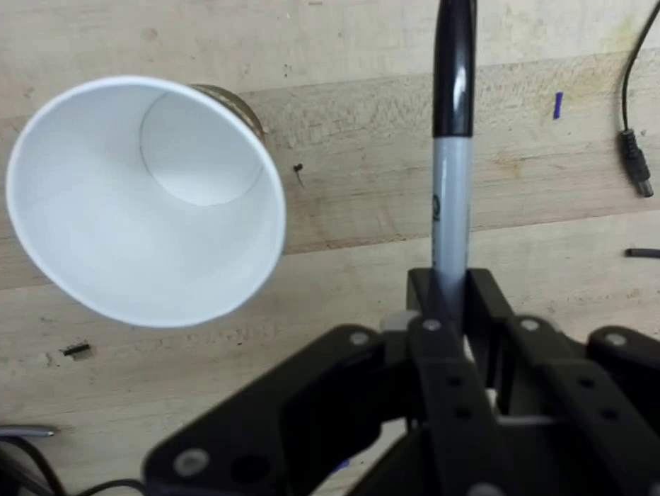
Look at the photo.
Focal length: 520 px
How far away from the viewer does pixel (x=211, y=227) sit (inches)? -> 10.1 in
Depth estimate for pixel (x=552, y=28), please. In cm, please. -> 25.8 cm
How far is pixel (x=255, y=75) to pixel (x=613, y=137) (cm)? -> 19.7 cm
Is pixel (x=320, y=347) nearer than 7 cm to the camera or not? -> no
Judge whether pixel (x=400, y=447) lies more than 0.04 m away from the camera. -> yes
